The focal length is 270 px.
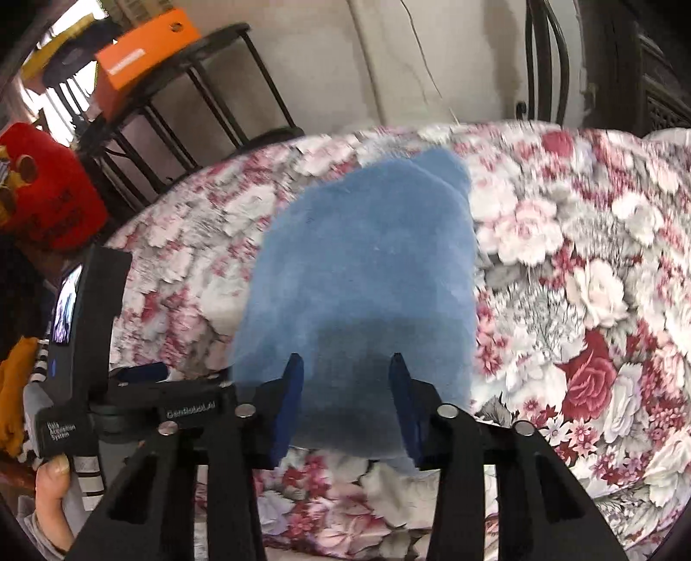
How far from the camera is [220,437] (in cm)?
6.0

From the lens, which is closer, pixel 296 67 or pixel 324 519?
pixel 324 519

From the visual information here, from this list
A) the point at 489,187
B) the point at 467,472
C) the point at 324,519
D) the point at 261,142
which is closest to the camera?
the point at 467,472

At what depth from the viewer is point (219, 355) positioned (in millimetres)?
281

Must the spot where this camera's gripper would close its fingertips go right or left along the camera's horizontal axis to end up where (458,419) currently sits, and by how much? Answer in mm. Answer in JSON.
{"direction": "right", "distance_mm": 32}

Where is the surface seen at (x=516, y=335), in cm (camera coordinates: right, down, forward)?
(14.5, 3.6, 19.3)

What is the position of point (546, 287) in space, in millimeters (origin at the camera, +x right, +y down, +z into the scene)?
(185, -5, 197)

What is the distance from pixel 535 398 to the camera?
0.16 m

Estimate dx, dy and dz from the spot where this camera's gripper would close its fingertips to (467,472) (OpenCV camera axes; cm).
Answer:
(2.8, 0.6, -8.1)

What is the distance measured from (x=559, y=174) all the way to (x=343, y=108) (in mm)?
690

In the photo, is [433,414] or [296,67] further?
[296,67]

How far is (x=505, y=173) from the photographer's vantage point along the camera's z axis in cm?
25.3

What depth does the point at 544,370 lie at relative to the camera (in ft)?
0.55

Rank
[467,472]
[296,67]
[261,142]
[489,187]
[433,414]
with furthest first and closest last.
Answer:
[261,142], [296,67], [489,187], [433,414], [467,472]

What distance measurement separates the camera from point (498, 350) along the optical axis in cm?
19.4

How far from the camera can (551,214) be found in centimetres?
22.4

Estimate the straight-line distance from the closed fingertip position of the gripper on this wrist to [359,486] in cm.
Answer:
11.9

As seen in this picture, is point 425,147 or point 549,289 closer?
point 549,289

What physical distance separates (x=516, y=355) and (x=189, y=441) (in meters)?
0.23

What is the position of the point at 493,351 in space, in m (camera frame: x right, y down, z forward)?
(0.122, 0.049, 0.195)

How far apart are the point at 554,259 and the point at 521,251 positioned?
38 millimetres

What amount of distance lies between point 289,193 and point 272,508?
383 millimetres

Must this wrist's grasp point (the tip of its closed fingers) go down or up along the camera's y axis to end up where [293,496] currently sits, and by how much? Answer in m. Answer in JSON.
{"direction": "down", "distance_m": 0.136}

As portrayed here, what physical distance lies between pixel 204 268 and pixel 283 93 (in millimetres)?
667

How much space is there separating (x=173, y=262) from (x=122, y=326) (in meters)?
0.16

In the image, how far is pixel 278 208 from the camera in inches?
14.04

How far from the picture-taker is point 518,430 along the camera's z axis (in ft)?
0.20
